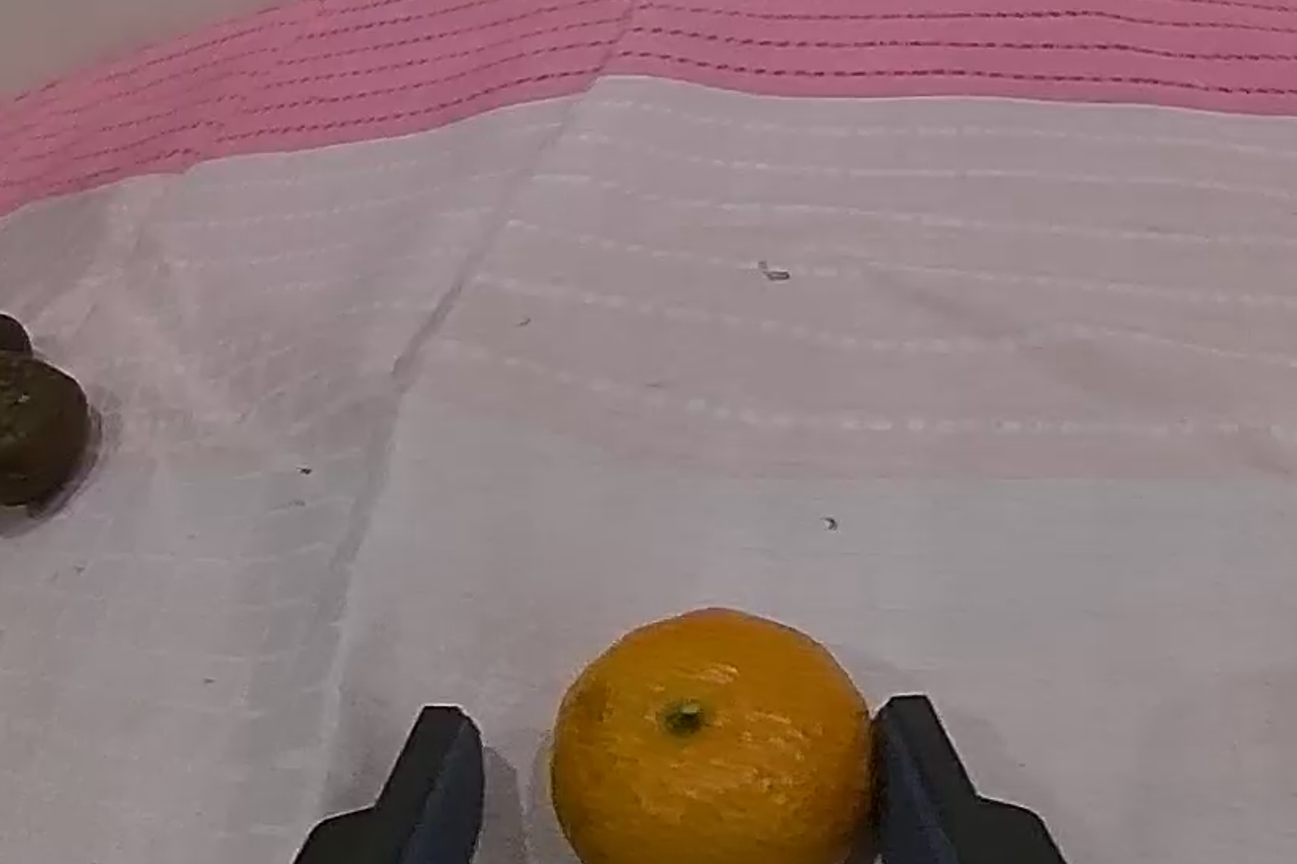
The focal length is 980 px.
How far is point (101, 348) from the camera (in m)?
0.23
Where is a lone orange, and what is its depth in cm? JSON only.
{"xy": [711, 768], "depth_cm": 10.2}
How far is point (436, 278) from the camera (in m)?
0.21
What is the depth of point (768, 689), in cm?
10.7
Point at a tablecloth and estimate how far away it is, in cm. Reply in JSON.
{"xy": [1154, 389], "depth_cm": 15.9}
